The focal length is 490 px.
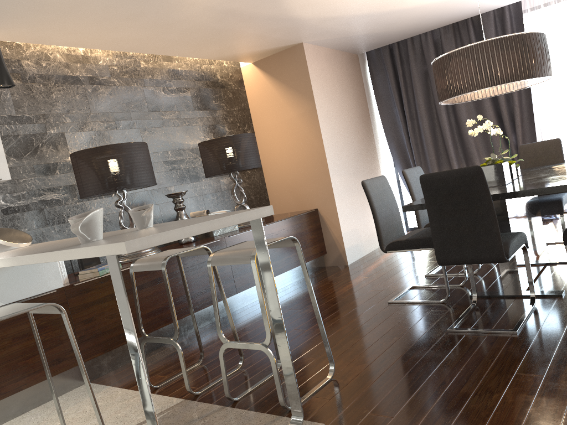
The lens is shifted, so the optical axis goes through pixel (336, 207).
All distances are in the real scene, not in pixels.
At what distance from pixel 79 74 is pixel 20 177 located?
105 centimetres

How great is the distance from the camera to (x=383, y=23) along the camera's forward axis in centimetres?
519

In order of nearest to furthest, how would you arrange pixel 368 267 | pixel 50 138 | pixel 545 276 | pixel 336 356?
pixel 336 356, pixel 545 276, pixel 50 138, pixel 368 267

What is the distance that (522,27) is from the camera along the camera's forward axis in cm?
566

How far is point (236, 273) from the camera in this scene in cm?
448

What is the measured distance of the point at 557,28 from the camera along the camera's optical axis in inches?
223

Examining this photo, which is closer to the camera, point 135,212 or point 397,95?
point 135,212

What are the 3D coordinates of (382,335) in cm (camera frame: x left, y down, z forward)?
(-29, 81, 310)

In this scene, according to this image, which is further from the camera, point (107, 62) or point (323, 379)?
point (107, 62)

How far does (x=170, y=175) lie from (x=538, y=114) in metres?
4.33

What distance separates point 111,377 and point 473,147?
4.71 m

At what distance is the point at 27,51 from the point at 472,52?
344 centimetres

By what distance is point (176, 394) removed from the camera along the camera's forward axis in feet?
9.27

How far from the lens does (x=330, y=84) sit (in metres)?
5.69

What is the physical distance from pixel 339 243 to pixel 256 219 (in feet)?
11.2

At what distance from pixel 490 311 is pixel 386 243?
94 centimetres

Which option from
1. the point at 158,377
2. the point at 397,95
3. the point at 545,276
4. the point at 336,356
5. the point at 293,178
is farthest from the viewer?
the point at 397,95

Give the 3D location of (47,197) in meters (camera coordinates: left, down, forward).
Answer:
(2.31, -0.08, 3.88)

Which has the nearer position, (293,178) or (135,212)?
(135,212)

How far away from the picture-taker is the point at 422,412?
6.87ft

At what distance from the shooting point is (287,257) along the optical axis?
16.6 ft

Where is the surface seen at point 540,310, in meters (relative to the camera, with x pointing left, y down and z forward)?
(-1.24, 0.63, 2.99)

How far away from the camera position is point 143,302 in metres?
3.69
